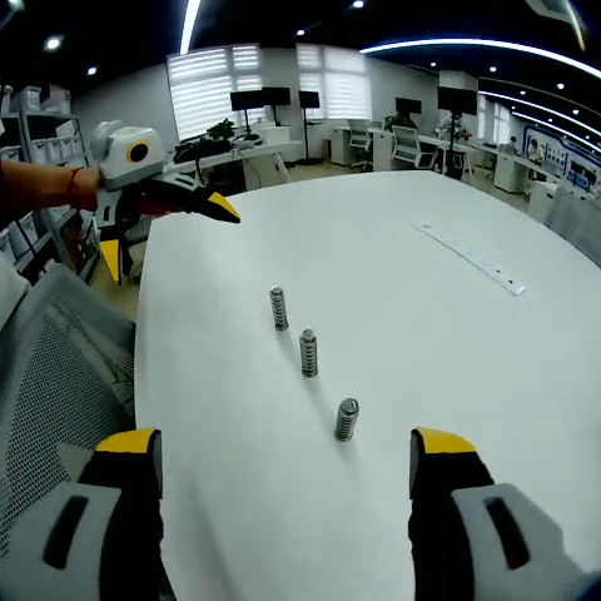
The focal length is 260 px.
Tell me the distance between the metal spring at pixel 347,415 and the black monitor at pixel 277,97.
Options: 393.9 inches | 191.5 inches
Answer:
191.5 inches
